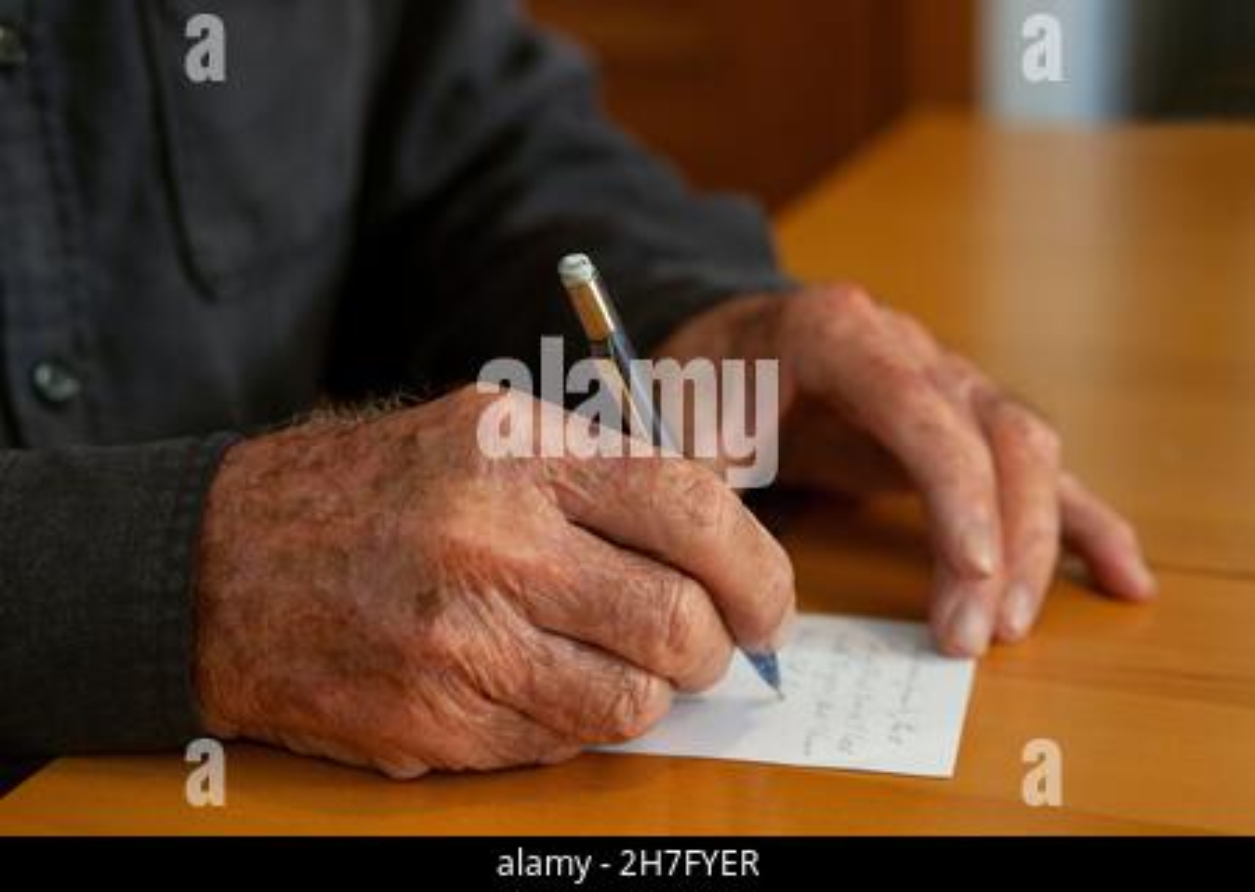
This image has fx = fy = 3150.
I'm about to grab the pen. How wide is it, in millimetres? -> Maybe 9 millimetres.
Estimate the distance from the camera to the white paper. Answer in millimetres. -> Looks like 716 millimetres.
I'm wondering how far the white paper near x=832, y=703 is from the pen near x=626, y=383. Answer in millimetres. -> The distance is about 88 millimetres.
